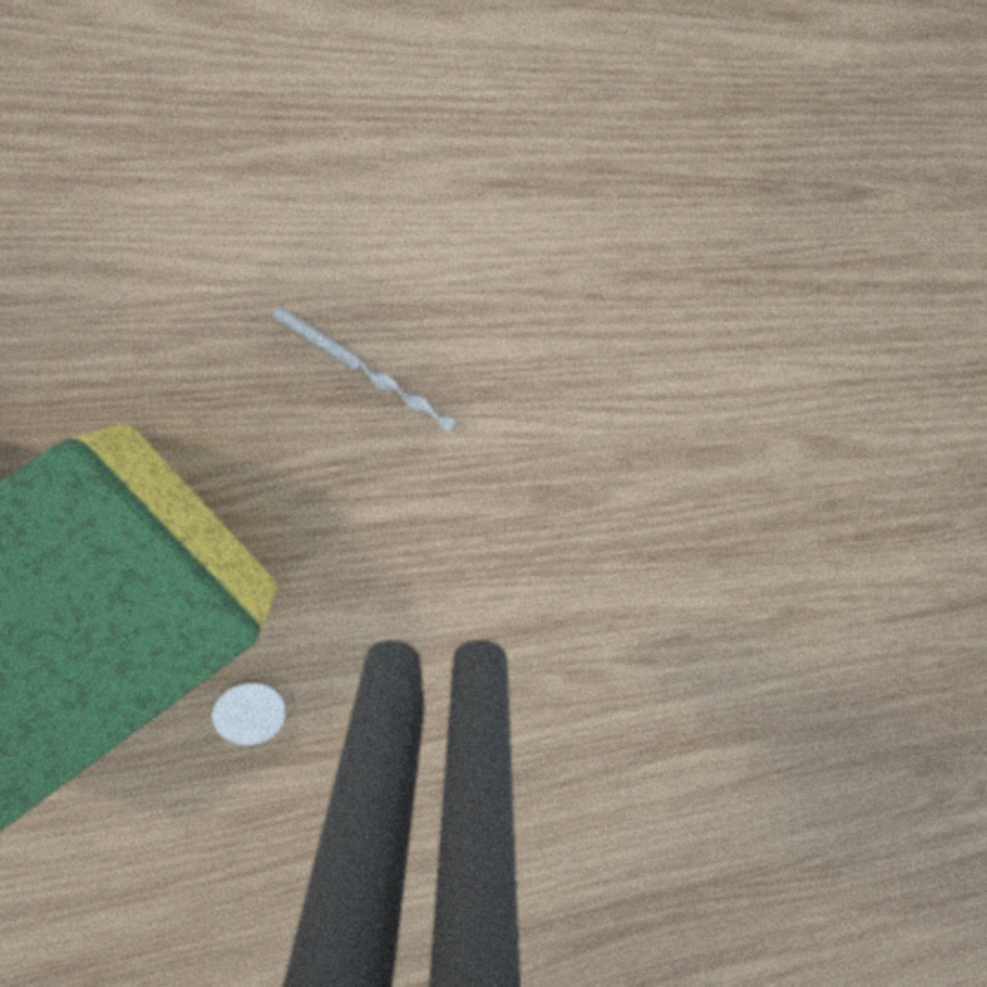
The spot at (39, 191) or the drill bit — which is the hand nearer to?
=> That would be the drill bit.
Should the jaws be shifted right to match up with the sponge at (31, 642)?
=> No
Estimate the sideways and vertical offset of the coin from the gripper's line of sight.
=> 6.3 cm left and 5.6 cm down, roughly.
Gripper needs to face the spot at (66, 251). What's the shift across and up/down?
=> 9.3 cm left and 7.0 cm up to line up with the spot at (66, 251).
How much up-down offset separates the spot at (580, 472) from the TCP's approach line in the tool frame?
=> I'd say 0.3 cm up.
Along the approach direction, how far must the gripper still advance to reach the sponge at (31, 642)?
=> Approximately 1.5 cm.
What is the forward (approach-axis) distance from the jaw tips to the coin?
=> That'd be 4.2 cm.
